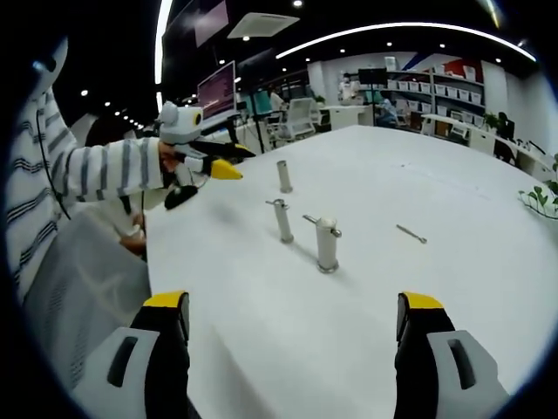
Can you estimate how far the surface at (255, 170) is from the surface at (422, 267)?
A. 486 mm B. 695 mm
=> A
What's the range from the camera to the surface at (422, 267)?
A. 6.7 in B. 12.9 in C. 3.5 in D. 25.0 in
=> A
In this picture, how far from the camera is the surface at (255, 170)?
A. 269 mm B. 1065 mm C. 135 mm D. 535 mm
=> D
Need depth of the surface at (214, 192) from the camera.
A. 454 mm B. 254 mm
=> A
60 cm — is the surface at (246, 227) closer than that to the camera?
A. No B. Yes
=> B
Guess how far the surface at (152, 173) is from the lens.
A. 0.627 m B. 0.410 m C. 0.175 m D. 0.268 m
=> D
